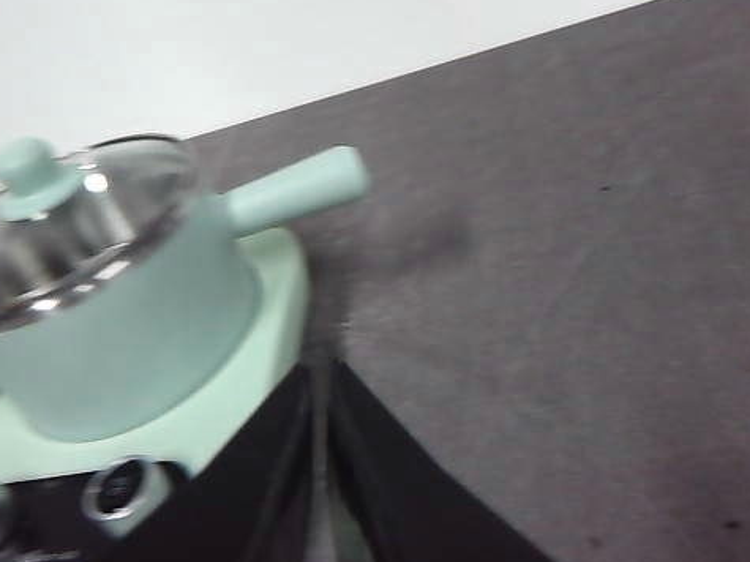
Looking down the gripper's axis, the fingertips are behind the lid by 9 inches.
The arm's lateral step to align the jaws with the lid is 5 inches to the left.
